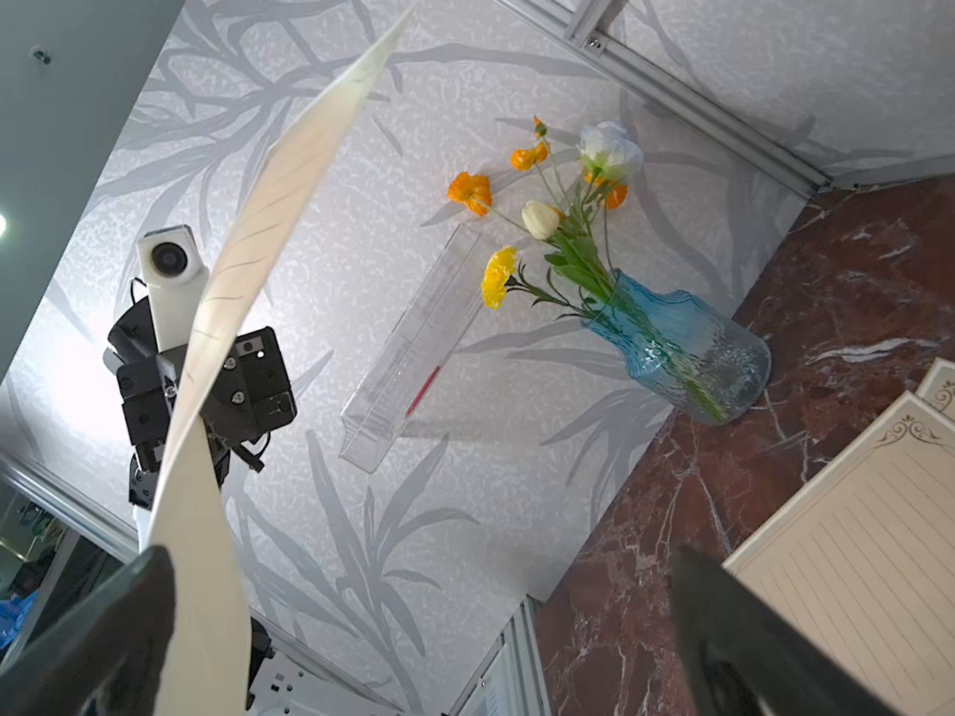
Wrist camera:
The in-plane displacement between the gripper axis and the paper at (948, 579) amounts to 34.5 cm to the right and 21.6 cm down.
From where the picture was taken, the paper at (948, 579) is about 32.2 cm away.
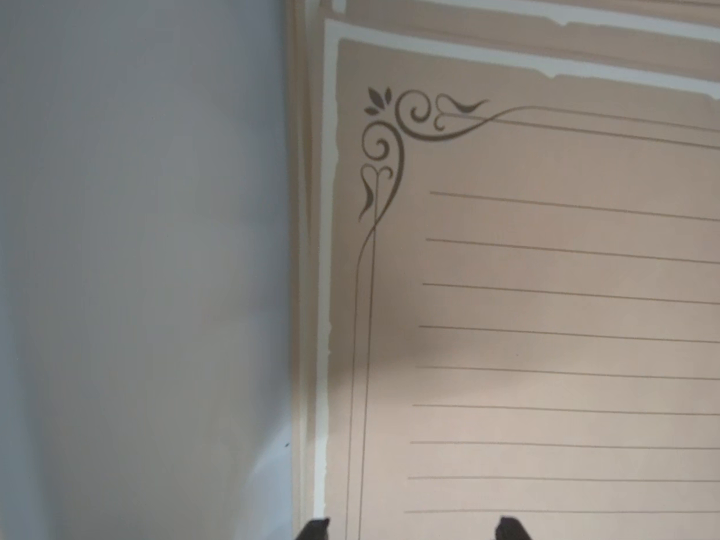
The in-plane displacement between the gripper axis and the paper at (618, 253) amounts to 6.2 cm to the right and 5.1 cm up.
From where the picture was taken, the paper at (618, 253) is about 11.8 cm away.
